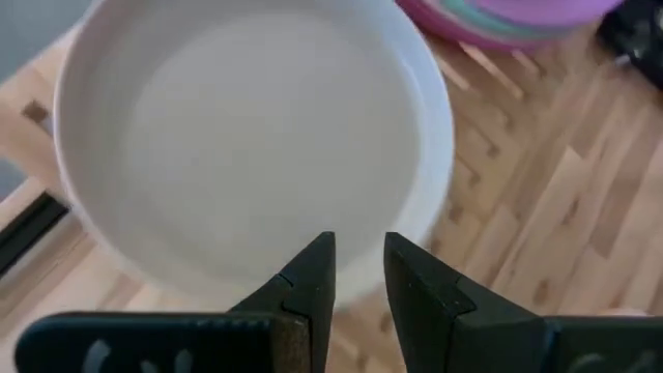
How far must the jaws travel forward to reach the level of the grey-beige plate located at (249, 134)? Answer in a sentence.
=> To be level with the grey-beige plate located at (249, 134), the gripper must still advance 7.3 centimeters.
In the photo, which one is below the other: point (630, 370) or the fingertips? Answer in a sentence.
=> Point (630, 370) appears below the fingertips in the photo.
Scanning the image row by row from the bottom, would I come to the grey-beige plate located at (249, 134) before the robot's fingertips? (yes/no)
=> No.
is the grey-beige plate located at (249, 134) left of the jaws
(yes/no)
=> Yes.
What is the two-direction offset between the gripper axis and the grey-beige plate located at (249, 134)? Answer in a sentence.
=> The in-plane displacement from the gripper axis to the grey-beige plate located at (249, 134) amounts to 5.3 centimeters left and 2.4 centimeters up.
